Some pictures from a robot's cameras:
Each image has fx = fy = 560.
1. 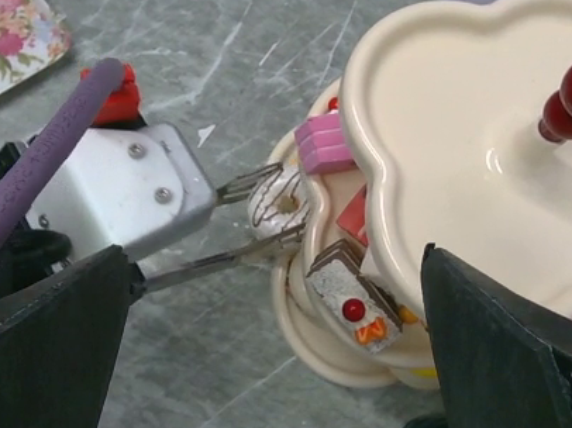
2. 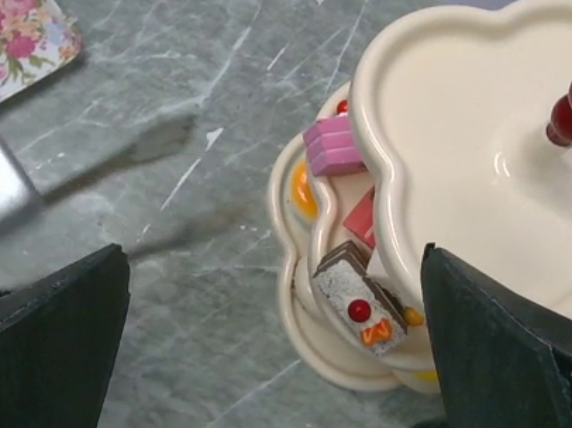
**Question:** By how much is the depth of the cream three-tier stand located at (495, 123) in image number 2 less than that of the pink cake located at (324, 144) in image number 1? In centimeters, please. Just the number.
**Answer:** 6.2

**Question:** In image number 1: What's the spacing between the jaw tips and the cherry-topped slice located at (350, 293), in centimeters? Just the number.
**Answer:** 19.0

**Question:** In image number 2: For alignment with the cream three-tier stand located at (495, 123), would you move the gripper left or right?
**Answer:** right

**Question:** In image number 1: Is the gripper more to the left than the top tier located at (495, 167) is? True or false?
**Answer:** true

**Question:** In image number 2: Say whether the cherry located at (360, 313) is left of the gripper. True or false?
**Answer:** false

